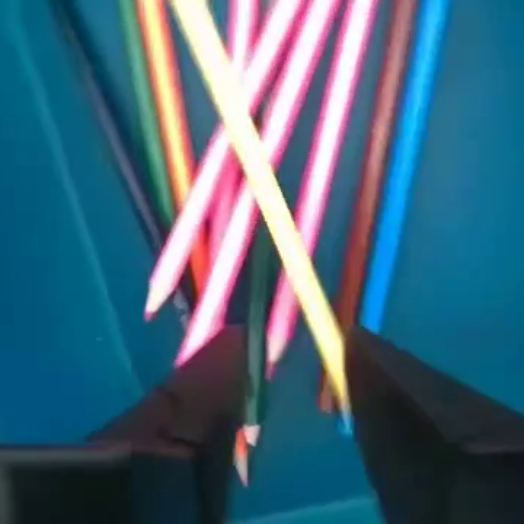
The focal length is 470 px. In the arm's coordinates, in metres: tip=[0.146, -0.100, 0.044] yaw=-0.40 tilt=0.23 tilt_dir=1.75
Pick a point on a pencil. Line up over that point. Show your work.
Pencil: at (371, 304)
Spot straight below the gripper: (300, 298)
Offset right in the picture: about 0.024 m
Offset up in the picture: about -0.002 m
Picture right, in the arm's axes = (cos(yaw), sin(yaw)) = (cos(-0.40), sin(-0.40)) = (0.921, -0.389)
Picture up, in the arm's axes = (-sin(yaw), cos(yaw)) = (0.389, 0.921)
Move = offset right * picture right + offset up * picture up = 0.024 * (0.921, -0.389) + (-0.002) * (0.389, 0.921) = (0.021, -0.011) m
Target = tip + move = (0.146, -0.100) + (0.021, -0.011) = (0.167, -0.111) m
Distance to move = sqrt(0.021^2 + (-0.011)^2) = 0.024 m
Lined up before moving (within 0.02 m)? 0.024 >= 0.02, so no
